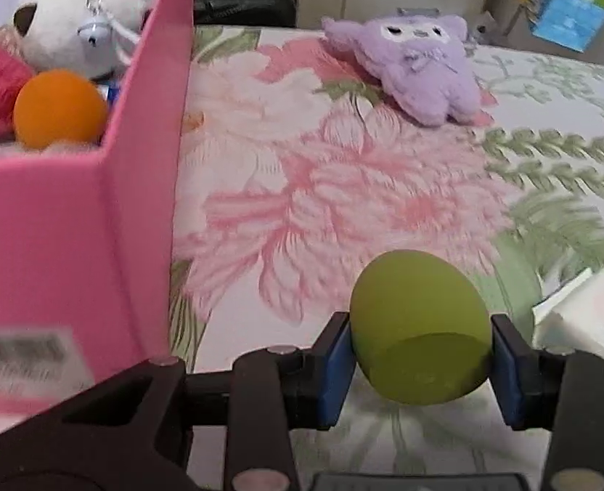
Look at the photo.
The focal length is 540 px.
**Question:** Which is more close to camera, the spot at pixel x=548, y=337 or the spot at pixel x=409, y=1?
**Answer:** The spot at pixel x=548, y=337.

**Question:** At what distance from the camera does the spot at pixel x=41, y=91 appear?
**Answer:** About 21.1 cm.

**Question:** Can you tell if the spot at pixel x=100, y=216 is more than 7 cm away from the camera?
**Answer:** Yes.

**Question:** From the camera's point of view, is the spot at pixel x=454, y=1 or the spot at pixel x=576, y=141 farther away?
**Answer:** The spot at pixel x=454, y=1.

